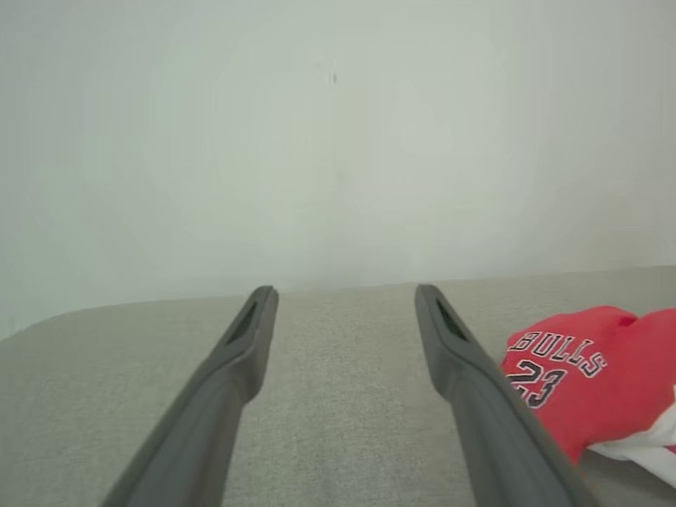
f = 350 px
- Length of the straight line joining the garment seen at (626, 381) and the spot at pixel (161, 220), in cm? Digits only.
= 61.9
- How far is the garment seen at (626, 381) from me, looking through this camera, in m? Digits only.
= 0.194
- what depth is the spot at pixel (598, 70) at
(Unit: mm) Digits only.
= 610
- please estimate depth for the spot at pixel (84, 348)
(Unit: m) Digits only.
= 0.322
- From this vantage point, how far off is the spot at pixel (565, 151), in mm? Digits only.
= 671
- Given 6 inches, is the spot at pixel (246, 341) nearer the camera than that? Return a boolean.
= True
